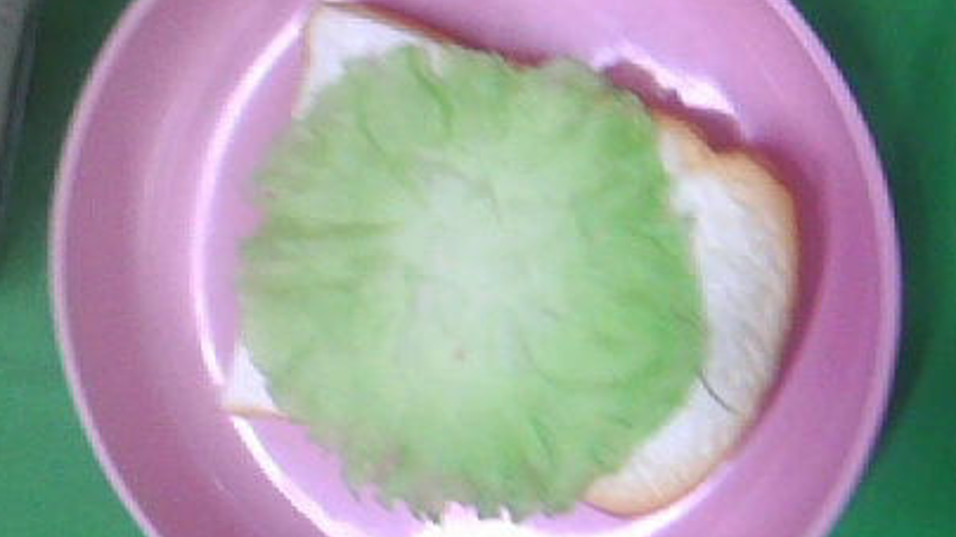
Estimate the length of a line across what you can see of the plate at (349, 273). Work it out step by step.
Real size ≈ 20.4 cm
Opposite edges: (53, 273), (898, 273)
Size in the image = 898 − 53 = 845 px
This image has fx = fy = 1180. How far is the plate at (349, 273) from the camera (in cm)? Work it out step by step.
Depth = focal length × real size / size in the image = 1180 × 20.4 / 845 = 28.5 cm
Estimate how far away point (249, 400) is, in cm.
29.8
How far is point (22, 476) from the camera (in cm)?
34.6
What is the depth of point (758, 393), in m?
0.271
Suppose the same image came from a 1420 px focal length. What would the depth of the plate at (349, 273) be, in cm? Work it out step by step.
Depth = focal length × real size / size in the image = 1420 × 20.4 / 845 = 34.3 cm
